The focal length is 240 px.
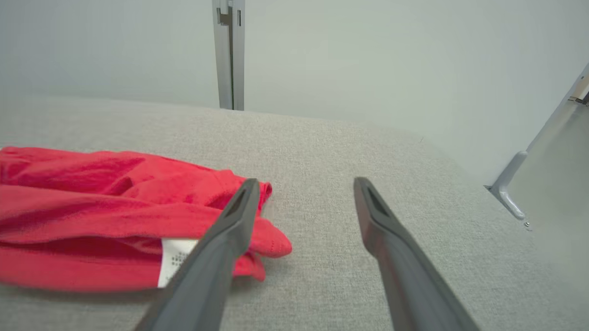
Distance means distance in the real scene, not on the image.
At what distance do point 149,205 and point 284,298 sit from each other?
11.3 centimetres

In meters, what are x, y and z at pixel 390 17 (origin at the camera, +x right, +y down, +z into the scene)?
(0.245, -0.378, 0.599)

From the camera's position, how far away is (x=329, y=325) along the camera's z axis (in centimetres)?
16.4

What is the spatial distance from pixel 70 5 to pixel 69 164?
62.1cm

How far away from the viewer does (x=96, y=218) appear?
0.143 metres

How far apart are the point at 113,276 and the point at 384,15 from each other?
0.722 m

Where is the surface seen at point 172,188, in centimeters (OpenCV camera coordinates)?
(-9.4, 1.8, 18.6)

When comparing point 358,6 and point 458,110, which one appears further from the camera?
point 458,110

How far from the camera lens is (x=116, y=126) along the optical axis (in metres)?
0.325

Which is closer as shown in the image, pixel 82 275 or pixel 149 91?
pixel 82 275

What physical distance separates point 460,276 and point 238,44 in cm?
66.1

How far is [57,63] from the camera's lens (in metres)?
0.626

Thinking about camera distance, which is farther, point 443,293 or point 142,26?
point 142,26

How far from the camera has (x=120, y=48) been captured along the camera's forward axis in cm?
61.8

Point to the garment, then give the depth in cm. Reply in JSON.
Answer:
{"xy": [108, 210], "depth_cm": 14.8}

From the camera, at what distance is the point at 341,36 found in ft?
2.040

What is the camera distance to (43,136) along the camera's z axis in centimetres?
28.2

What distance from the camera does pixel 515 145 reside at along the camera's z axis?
82.9cm
